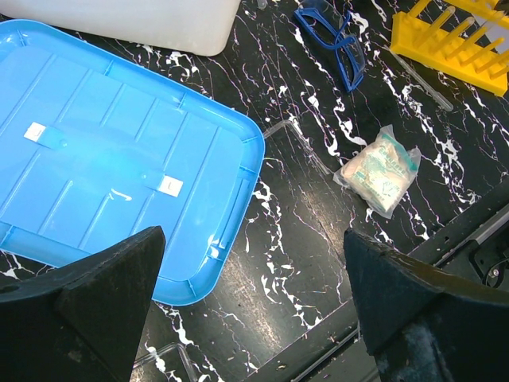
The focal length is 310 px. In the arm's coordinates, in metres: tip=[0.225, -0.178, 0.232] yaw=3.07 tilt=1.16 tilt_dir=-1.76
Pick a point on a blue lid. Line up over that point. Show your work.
Blue lid: at (114, 151)
Where the gripper would land: (203, 261)
Gap right in the picture ≈ -0.108 m
Gap up in the picture ≈ 0.119 m
Picture right, in the arm's axes = (cos(yaw), sin(yaw)) = (cos(3.07), sin(3.07)) = (-0.997, 0.072)
Picture up, in the arm's axes = (-sin(yaw), cos(yaw)) = (-0.072, -0.997)
Move = gap right * picture right + gap up * picture up = -0.108 * (-0.997, 0.072) + 0.119 * (-0.072, -0.997) = (0.099, -0.126) m
Target = tip + move = (0.225, -0.178) + (0.099, -0.126) = (0.324, -0.304) m
Distance to move = sqrt(0.099^2 + (-0.126)^2) = 0.160 m
Lined up before the move (within 0.02 m)? 0.160 >= 0.02, so no
